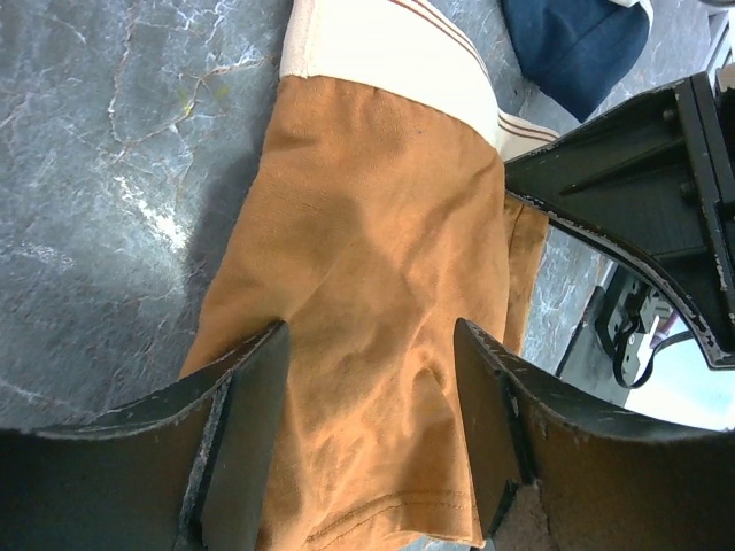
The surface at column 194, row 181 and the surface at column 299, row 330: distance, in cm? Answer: 5.6 centimetres
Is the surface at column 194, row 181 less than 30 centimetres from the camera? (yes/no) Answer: yes
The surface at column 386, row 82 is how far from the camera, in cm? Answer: 14.4 centimetres
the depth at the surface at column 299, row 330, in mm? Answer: 148 millimetres
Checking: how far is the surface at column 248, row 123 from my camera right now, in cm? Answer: 13.9 centimetres
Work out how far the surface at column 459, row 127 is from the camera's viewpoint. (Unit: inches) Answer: 6.6 inches
